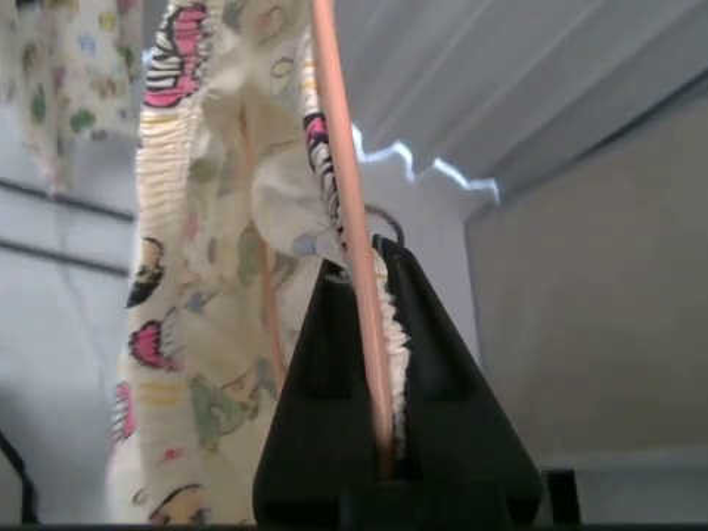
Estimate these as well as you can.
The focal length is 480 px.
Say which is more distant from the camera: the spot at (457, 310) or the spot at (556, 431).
The spot at (457, 310) is the farther one.
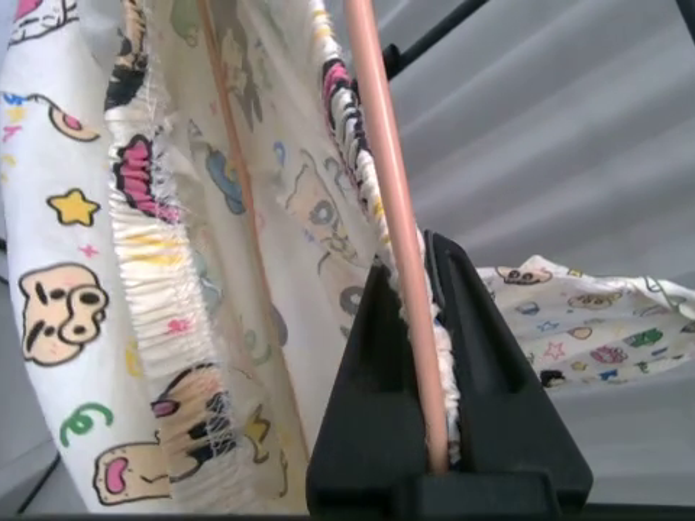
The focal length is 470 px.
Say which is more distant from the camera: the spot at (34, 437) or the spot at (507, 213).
The spot at (507, 213) is the farther one.
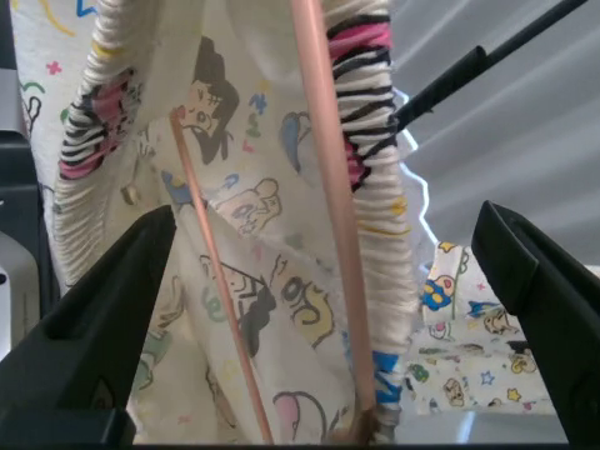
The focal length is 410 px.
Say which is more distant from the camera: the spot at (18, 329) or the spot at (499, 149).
The spot at (499, 149) is the farther one.
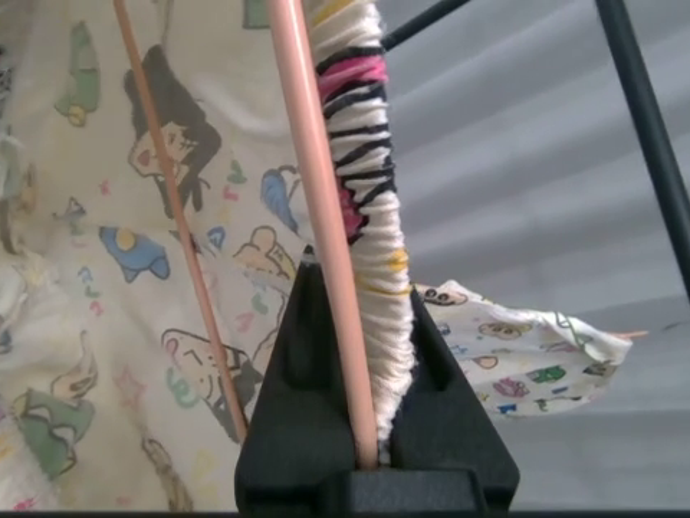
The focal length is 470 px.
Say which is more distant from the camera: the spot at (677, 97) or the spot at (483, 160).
The spot at (483, 160) is the farther one.
